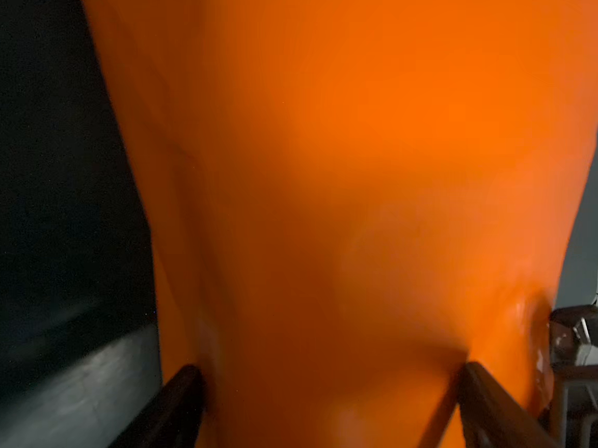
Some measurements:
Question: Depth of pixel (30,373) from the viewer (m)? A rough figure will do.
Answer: 0.10

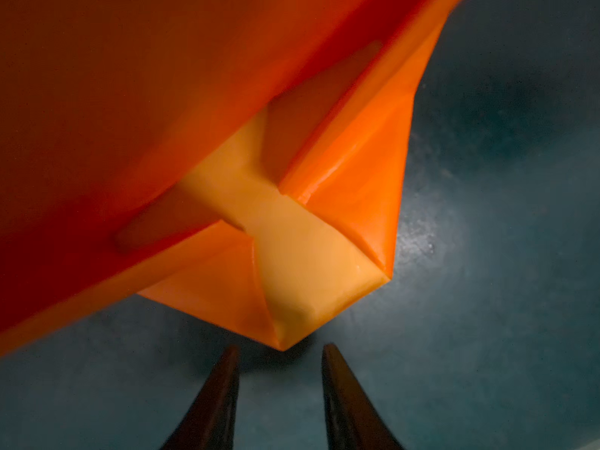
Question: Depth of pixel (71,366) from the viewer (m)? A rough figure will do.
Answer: 0.10

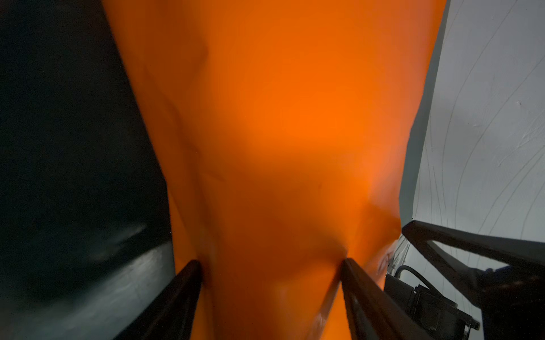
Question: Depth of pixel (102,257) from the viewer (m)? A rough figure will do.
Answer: 0.09

